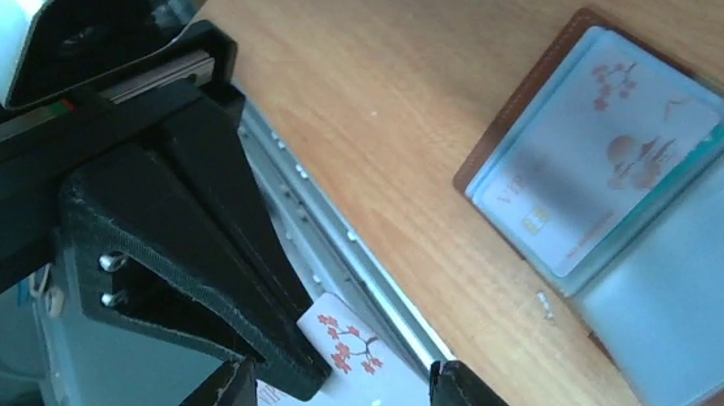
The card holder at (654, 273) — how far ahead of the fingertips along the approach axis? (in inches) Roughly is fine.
4 inches

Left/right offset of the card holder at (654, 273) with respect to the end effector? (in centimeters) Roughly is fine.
right by 12 centimeters

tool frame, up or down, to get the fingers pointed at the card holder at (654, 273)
down

